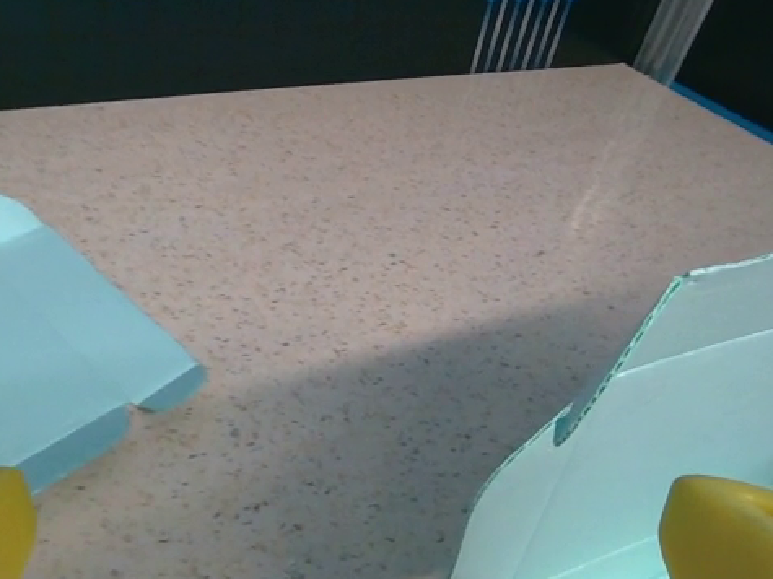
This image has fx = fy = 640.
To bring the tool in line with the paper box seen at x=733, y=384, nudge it right.
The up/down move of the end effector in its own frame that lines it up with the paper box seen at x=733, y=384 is 1.3 inches down.
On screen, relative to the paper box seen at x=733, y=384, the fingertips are lower.
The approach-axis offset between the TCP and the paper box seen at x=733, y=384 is 2.9 inches.
